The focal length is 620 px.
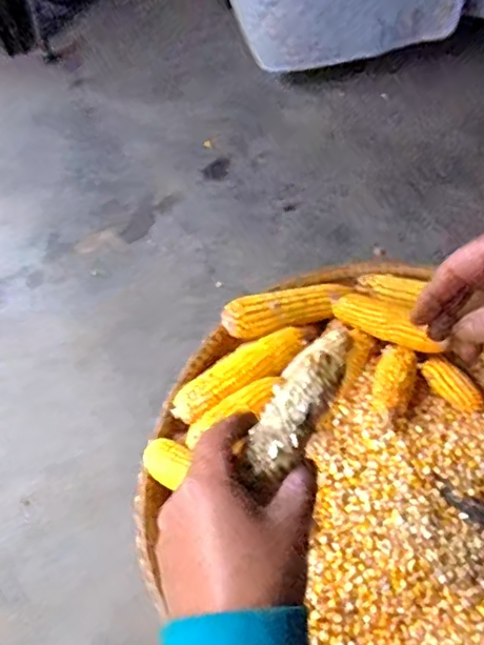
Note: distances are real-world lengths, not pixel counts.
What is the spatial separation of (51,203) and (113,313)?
25.3cm

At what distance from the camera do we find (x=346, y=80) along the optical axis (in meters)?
1.180

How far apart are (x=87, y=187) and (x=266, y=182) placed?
1.015ft

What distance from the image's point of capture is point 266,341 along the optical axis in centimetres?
77.8

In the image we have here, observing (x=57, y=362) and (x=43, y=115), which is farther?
(x=43, y=115)

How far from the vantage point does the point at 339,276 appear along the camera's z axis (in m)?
0.875

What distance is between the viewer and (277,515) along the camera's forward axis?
0.924 ft

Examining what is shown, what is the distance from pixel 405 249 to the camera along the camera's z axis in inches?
37.21

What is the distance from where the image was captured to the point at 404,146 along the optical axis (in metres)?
1.027

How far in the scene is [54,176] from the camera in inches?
43.83

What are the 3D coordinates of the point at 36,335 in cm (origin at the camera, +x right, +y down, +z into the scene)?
(-30.4, 1.9, 93.6)

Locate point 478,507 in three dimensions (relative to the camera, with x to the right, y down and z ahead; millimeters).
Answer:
(264, 207, 670)

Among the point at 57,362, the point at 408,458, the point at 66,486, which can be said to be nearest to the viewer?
the point at 408,458

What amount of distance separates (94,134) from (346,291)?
60.6 cm

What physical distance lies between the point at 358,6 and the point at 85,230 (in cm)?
59.1

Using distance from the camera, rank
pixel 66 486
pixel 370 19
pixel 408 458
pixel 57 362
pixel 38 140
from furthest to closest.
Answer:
pixel 38 140 → pixel 370 19 → pixel 57 362 → pixel 66 486 → pixel 408 458

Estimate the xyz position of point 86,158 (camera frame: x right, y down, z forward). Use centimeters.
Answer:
(-27.6, -29.3, 113.2)

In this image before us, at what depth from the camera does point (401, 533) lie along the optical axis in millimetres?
649

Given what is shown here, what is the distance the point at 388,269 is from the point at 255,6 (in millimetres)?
522

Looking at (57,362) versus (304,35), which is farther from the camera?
(304,35)

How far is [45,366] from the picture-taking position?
908 millimetres

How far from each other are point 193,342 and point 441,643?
0.500 meters
